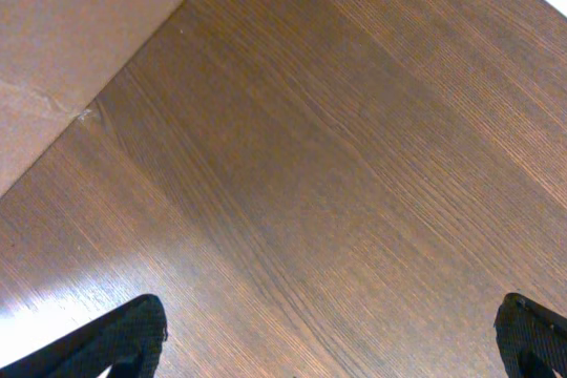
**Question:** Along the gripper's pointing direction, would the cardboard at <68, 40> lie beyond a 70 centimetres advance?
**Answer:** no

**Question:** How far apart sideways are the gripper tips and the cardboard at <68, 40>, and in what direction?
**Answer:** It's 26.1 centimetres to the left.

